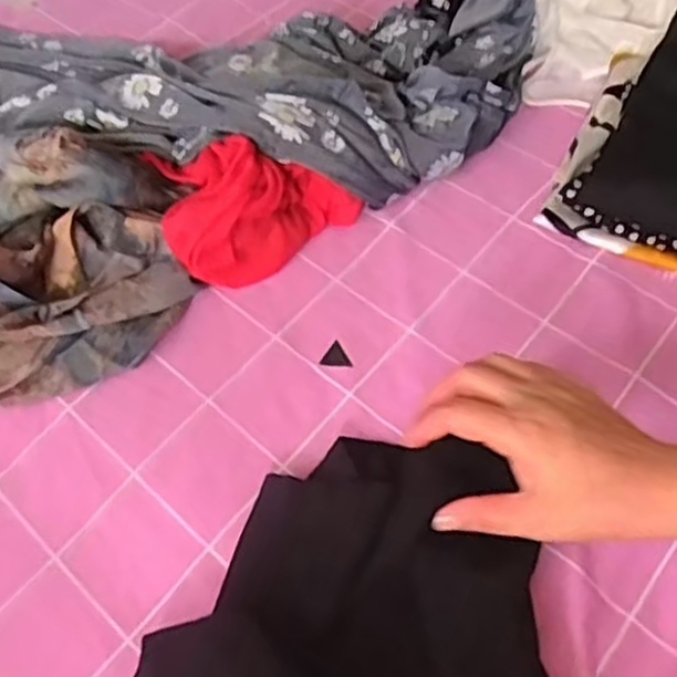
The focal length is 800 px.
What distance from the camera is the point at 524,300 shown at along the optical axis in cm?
65.5

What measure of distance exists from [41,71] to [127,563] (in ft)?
1.803

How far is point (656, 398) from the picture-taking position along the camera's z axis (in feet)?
1.952

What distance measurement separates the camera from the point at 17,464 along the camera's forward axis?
573 millimetres

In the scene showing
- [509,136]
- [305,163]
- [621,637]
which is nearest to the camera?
[621,637]

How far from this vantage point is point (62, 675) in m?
0.492

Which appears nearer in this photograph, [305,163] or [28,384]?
[28,384]

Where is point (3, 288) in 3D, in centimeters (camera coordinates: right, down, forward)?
(-26.1, -3.9, 61.3)

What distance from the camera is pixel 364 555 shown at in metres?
0.496

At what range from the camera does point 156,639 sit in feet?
1.551

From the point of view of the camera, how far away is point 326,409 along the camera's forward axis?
0.590 meters

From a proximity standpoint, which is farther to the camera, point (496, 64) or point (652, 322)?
point (496, 64)

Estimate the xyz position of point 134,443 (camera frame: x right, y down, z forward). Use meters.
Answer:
(-0.149, 0.076, 0.577)

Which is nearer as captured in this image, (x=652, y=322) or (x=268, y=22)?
(x=652, y=322)

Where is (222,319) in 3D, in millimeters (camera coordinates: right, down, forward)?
(-94, -16, 643)

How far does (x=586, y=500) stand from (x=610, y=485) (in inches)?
0.58

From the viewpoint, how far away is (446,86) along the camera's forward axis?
73.0cm

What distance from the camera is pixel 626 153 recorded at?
665 mm

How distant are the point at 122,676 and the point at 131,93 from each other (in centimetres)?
47.6

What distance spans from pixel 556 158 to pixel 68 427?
1.633ft

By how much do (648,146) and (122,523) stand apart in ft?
1.647

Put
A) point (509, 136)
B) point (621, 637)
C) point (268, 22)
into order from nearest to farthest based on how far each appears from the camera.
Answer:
point (621, 637) < point (509, 136) < point (268, 22)

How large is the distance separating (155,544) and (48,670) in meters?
0.100
